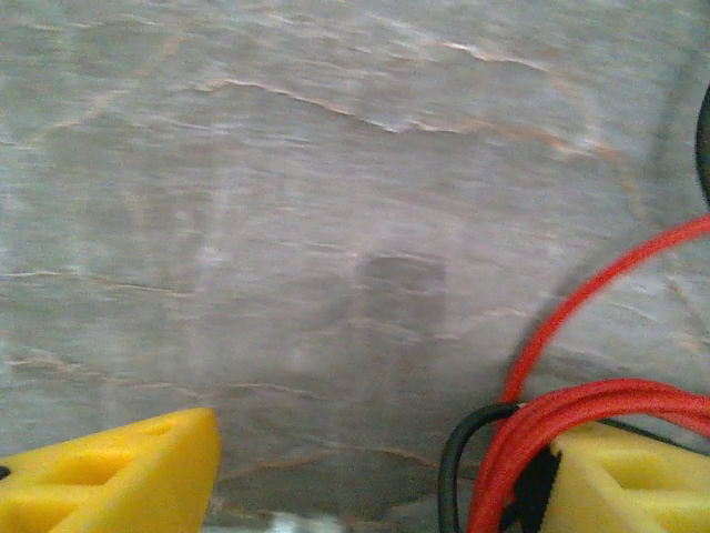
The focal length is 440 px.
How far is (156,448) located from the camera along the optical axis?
74 millimetres

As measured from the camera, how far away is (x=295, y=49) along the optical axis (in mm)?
109

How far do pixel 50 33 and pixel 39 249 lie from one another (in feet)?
0.188

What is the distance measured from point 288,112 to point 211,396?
72 mm

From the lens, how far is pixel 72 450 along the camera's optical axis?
2.87 inches

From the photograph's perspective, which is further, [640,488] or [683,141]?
[683,141]

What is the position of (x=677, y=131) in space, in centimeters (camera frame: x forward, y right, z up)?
(10.1, 7.6, 3.2)

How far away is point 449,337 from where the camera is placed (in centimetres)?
10.1

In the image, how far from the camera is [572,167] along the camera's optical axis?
102 mm

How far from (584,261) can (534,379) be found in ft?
0.097

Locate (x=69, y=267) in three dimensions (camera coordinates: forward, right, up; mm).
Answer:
(109, -71, 0)

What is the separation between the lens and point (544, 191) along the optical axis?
10.2 cm

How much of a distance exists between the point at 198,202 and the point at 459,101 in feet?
0.225

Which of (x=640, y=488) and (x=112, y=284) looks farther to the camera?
(x=112, y=284)

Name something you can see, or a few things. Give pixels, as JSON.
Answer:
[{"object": "black wire", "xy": [457, 444]}]

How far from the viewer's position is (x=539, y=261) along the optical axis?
0.331 feet

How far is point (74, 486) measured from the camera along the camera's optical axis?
6.2cm
